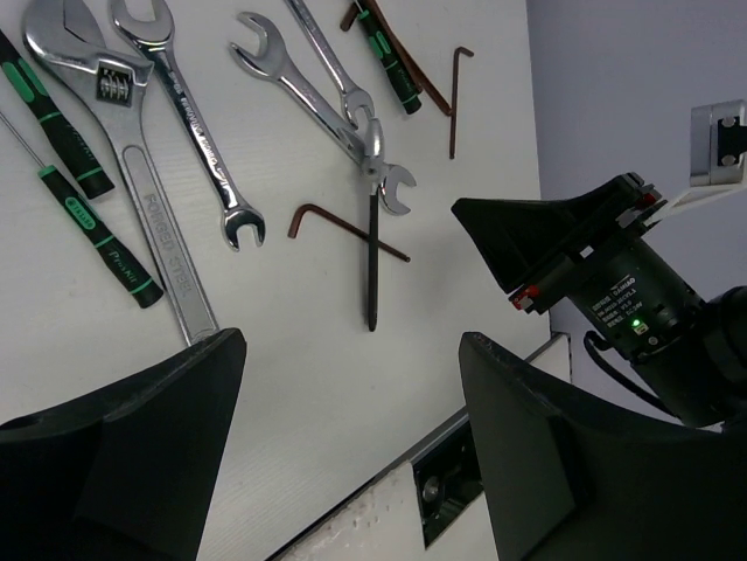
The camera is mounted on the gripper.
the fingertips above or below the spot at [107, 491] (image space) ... above
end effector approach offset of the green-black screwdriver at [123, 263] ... 4.2in
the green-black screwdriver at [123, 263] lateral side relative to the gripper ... left
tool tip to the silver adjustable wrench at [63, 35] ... 9.8in
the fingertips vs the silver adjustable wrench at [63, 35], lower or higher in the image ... lower
